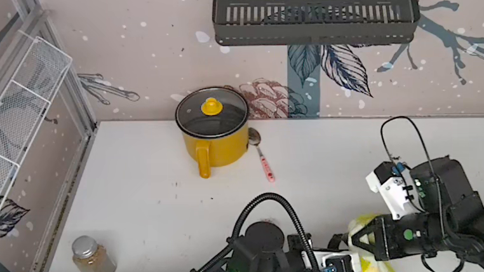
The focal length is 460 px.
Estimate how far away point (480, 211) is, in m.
0.609
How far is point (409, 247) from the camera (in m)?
0.668
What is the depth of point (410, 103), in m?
1.249
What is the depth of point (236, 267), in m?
0.649
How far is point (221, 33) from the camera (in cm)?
92.1
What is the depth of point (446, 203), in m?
0.601
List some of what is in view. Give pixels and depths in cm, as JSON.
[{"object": "pink handled spoon", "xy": [254, 136], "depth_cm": 118.7}, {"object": "black hanging wire basket", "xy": [315, 13], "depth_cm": 106.2}, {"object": "yellow pot with lid", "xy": [213, 121], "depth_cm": 110.4}]
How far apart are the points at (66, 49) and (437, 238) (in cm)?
94.2
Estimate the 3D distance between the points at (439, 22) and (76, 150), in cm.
97.4
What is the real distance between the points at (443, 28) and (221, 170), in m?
0.618
